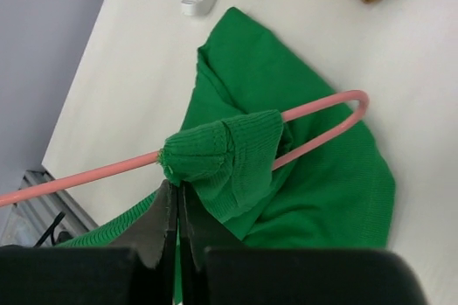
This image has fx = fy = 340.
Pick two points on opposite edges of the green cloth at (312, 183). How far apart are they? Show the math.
True size ≈ 24.9 cm
Edges: (195, 85), (385, 244)
Apparent size = √((385 − 195)² + (244 − 85)²) = 248 px
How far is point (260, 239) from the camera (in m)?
0.315
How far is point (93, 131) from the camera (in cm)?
55.7
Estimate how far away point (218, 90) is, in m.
0.379
